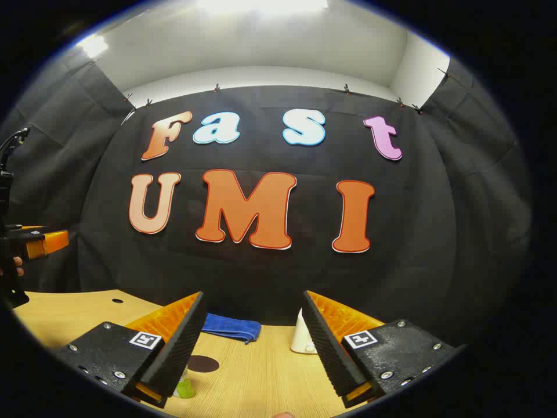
Input: What's the range from the camera to the spot at column 214, row 299 in cm? Roughly is fine. Write numbers in words.
Output: Fifty-eight centimetres.
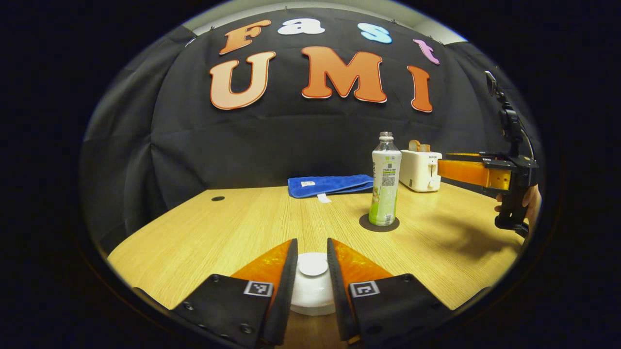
Input: What's the range from the camera to the spot at column 216, row 171 in cm? Roughly is fine. Write numbers in words.
Output: Sixty-one centimetres.
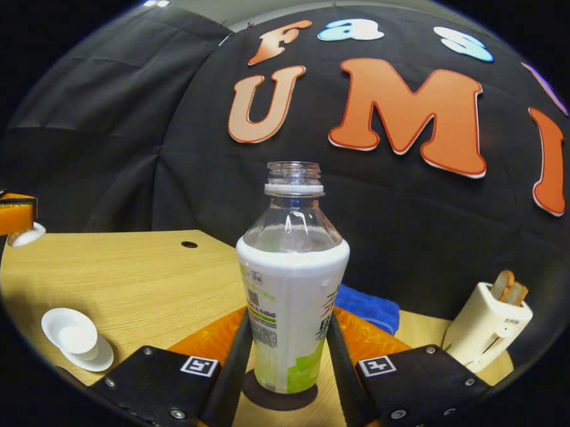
Input: What's the range from the camera to the spot at column 135, row 279 in cm? Roughly is fine. Write numbers in words.
Output: Thirty-one centimetres.
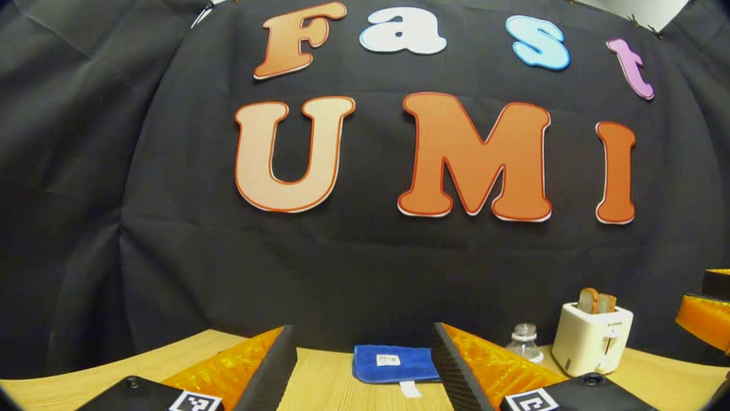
Input: What's the range from the camera to the spot at column 594, row 223 in cm? Roughly is fine. Write numbers in words.
Output: Fifty-four centimetres.
